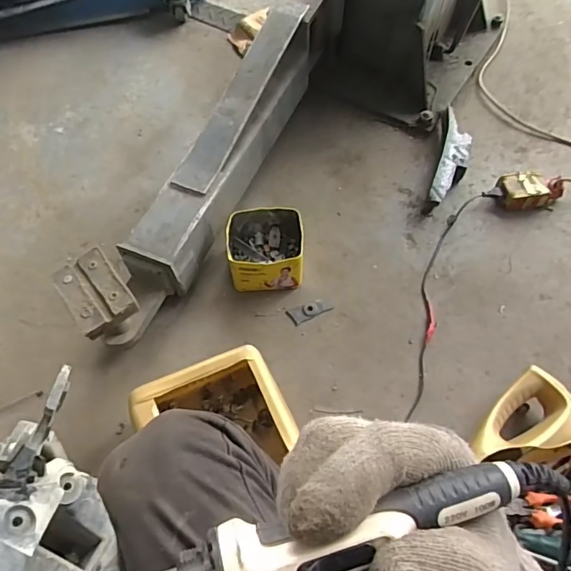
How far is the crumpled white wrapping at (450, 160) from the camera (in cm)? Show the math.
Endpoints: (449, 106), (426, 215)
Physical size ≈ 23.6 cm
Size in pixels = √((449 - 426)² + (215 - 106)²) = 111 px
Focal length ≈ 480 px
Distance = focal length × physical size / size in pixels = 480 × 23.6 / 111 = 102.1 cm
